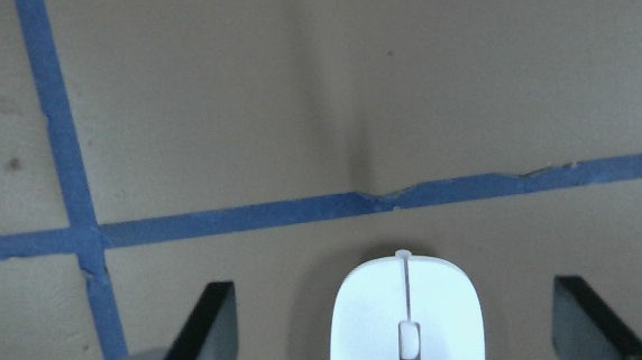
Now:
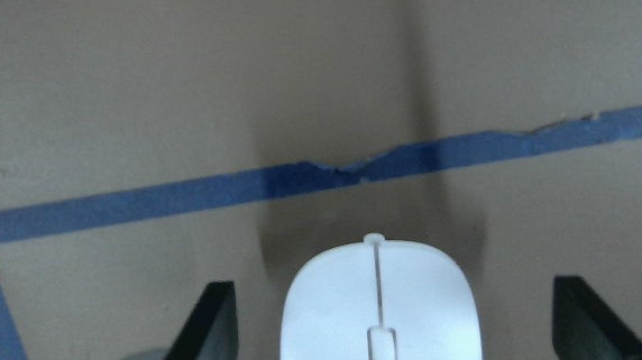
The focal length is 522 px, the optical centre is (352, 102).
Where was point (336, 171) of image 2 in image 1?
[375, 200]
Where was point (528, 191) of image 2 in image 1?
[522, 220]
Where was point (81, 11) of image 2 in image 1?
[195, 75]
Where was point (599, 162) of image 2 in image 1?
[577, 200]
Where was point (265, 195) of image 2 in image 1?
[322, 217]
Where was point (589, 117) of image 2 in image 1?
[569, 165]
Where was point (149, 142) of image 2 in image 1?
[236, 174]
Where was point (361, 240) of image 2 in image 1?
[394, 254]
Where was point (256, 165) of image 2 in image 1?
[316, 193]
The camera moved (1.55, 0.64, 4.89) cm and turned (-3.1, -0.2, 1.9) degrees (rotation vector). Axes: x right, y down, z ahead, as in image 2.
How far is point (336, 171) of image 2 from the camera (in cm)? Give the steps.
Same point in image 1: (375, 200)
Lens distortion: small
Corrected for the turn = (375, 200) rotated by (3.1, 0.2, -1.9) degrees = (379, 170)
Disparity in x = 379 - 336 = 43 px
Pixels from centre = 379 - 352 = 27 px
Depth = (focal length × move right - pixels from centre × move ahead) / disparity = (522 × 1.55 - 27 × 4.89) / 43 = (809.1 - 132.03) / 43 = 677.07 / 43 = 15.7 cm
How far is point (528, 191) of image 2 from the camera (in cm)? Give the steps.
Same point in image 1: (522, 220)
Lens distortion: small
Corrected for the turn = (522, 220) rotated by (3.1, 0.2, -1.9) degrees = (526, 185)
Disparity in y = 185 - 191 = -6 px, too small to triangulate
Estimated depth ≈ 15.8 cm
